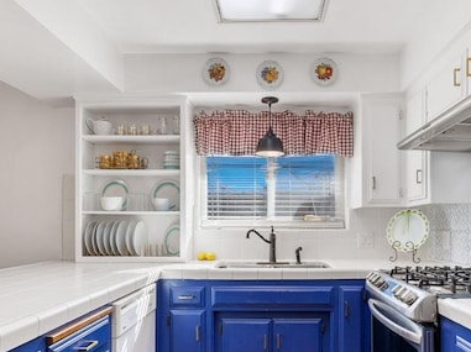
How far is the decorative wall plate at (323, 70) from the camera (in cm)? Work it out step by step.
Edges: (324, 57), (324, 86)
Actual size: about 20.6 cm
Size in pixels = 86 - 57 = 29 px
Focal length: about 420 px
Depth = focal length * actual size / size in pixels = 420 * 20.6 / 29 = 298.3 cm
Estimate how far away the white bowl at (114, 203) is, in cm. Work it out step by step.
Edges: (100, 201), (125, 201)
Actual size: about 18.2 cm
Size in pixels = 125 - 100 = 25 px
Depth = focal length * actual size / size in pixels = 420 * 18.2 / 25 = 305.8 cm
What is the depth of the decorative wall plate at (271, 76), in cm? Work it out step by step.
Edges: (269, 60), (269, 89)
Actual size: about 20.8 cm
Size in pixels = 89 - 60 = 29 px
Depth = focal length * actual size / size in pixels = 420 * 20.8 / 29 = 301.2 cm
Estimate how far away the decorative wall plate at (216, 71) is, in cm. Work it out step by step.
Edges: (216, 57), (216, 86)
Actual size: about 20.5 cm
Size in pixels = 86 - 57 = 29 px
Depth = focal length * actual size / size in pixels = 420 * 20.5 / 29 = 296.9 cm
